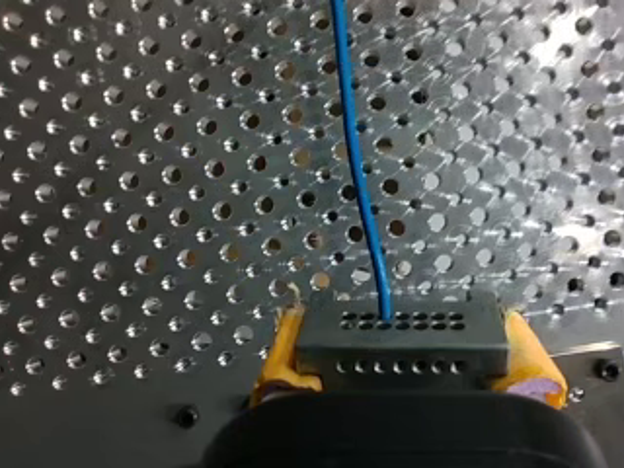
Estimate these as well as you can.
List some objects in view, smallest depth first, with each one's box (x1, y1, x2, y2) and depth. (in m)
black screw: [595, 359, 622, 382]; 0.276 m
black screw: [174, 406, 199, 429]; 0.281 m

